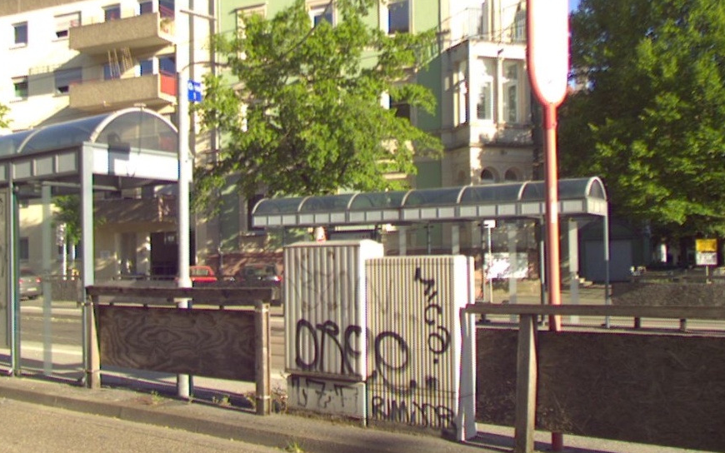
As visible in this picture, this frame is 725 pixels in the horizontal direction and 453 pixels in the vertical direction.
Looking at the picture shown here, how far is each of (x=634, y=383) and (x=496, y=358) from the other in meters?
0.97

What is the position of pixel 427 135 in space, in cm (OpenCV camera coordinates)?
(252, -354, 3412)

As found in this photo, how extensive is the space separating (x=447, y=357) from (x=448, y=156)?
27859 millimetres

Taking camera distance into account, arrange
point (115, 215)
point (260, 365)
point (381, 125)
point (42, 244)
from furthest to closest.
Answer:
point (115, 215), point (381, 125), point (42, 244), point (260, 365)

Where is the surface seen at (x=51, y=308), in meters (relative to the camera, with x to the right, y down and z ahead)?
(-3.46, 0.89, 8.87)

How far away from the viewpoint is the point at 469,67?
107ft

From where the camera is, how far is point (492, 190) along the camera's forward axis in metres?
33.2

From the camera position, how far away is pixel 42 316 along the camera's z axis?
29.0ft

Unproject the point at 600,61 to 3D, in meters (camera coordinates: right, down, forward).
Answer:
(8.44, -5.78, 31.61)

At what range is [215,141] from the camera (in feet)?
123

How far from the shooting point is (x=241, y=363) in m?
7.18

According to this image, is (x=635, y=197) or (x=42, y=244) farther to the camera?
(x=635, y=197)

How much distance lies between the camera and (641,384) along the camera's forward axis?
5570mm

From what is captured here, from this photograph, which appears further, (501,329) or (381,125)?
(381,125)

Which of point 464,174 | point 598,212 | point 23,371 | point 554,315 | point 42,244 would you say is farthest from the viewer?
point 464,174

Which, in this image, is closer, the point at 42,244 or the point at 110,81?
the point at 42,244

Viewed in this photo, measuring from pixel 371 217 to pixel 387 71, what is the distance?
12862 millimetres

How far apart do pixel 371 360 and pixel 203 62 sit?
3.36 m

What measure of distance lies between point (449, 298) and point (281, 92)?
24575mm

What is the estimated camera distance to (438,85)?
34.1 metres

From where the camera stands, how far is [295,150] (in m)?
29.6

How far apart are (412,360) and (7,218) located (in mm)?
5553

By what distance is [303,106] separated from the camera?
28.2 metres
